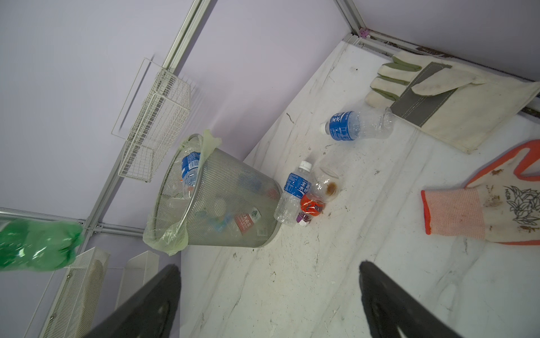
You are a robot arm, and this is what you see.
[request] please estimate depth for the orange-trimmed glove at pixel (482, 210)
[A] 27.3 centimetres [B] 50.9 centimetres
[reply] A
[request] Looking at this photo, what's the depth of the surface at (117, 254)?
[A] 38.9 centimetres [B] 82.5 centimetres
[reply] B
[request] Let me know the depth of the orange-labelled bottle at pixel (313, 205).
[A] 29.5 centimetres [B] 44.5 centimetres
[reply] B
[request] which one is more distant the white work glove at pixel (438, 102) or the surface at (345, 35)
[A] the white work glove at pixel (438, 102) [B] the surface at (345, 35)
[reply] B
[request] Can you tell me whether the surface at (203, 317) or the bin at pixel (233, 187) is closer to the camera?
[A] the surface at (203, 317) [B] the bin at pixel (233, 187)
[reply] B
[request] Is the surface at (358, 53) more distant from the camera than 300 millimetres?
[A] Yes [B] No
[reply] A
